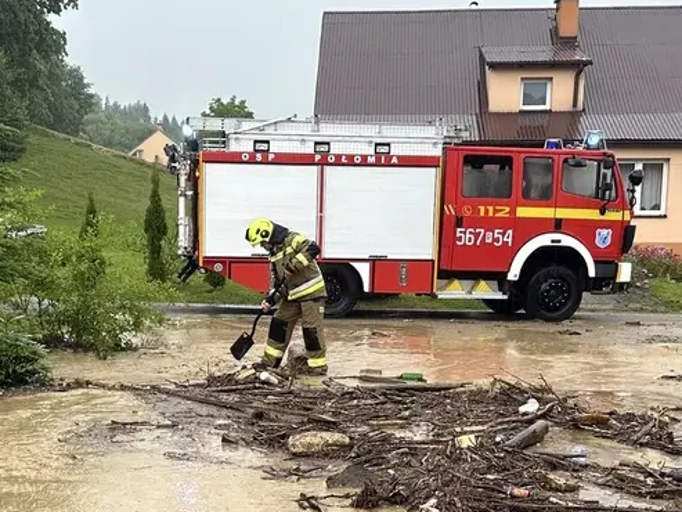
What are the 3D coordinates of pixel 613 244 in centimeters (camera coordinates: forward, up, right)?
(1248, 18, 429)

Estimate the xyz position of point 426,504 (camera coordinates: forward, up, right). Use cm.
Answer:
(488, -149, 52)

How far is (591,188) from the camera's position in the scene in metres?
12.3

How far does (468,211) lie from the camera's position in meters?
12.4

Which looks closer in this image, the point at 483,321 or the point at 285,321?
the point at 285,321

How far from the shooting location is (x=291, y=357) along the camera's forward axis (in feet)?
29.1

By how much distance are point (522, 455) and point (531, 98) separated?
17.0m

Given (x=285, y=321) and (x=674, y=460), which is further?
(x=285, y=321)

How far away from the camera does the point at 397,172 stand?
12499mm

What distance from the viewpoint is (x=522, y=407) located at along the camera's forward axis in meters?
6.92

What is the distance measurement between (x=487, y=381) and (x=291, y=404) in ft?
7.89

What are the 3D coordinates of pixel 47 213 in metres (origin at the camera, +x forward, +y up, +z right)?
(9.03, 0.47, -3.19)

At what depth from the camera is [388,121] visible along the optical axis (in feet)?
69.6

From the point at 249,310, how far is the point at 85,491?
9083 mm

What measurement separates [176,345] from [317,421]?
449 centimetres

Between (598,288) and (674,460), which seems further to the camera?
(598,288)

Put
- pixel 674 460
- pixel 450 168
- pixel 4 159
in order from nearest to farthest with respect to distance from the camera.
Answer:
pixel 674 460, pixel 450 168, pixel 4 159

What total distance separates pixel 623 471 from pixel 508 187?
734 centimetres

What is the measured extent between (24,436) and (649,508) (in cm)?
448

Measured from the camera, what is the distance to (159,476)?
5427 mm

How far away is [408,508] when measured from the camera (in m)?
4.85

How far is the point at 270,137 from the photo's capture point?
1261cm

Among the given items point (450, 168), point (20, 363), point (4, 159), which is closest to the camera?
point (20, 363)
